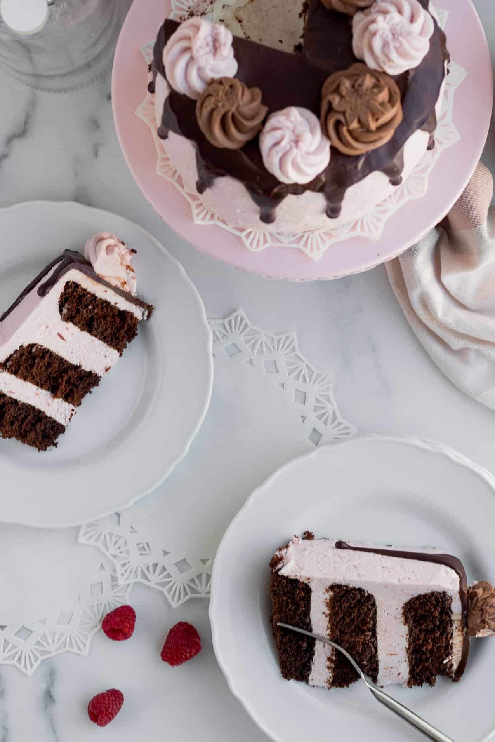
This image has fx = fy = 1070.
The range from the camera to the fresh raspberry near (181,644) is 71.3 centimetres.
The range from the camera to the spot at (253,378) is 73.0 centimetres.
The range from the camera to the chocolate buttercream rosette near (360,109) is 52.7 centimetres.
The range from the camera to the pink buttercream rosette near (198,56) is 53.5 centimetres.
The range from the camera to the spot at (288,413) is 72.9 centimetres.
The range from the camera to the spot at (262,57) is 54.3 centimetres.
